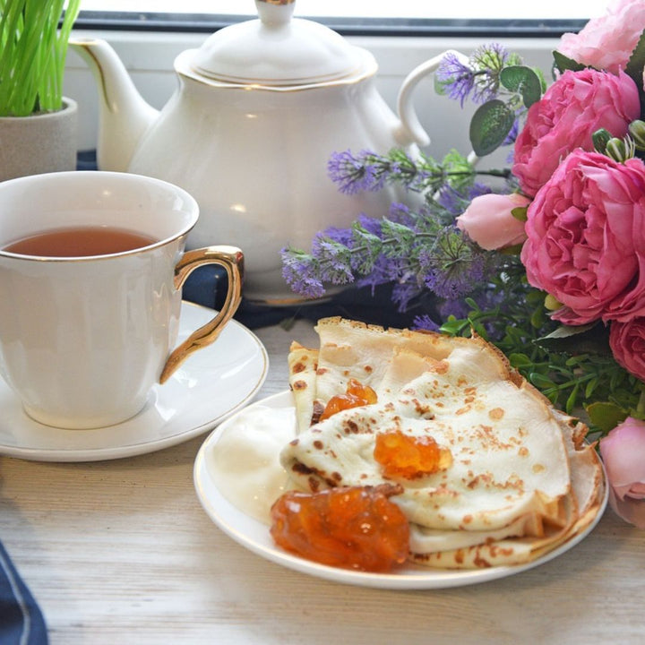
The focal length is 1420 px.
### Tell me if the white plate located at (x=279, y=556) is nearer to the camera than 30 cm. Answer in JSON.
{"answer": false}

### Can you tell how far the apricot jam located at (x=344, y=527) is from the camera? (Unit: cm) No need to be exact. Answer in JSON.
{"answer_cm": 55}

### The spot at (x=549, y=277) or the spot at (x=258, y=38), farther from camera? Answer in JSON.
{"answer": "spot at (x=258, y=38)"}

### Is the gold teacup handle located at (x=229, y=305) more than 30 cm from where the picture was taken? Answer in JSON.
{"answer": true}

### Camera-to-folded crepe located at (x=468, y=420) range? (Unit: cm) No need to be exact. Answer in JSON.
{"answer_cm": 60}

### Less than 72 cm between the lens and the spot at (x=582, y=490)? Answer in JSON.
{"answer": true}

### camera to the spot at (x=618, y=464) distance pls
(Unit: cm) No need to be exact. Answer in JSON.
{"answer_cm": 59}

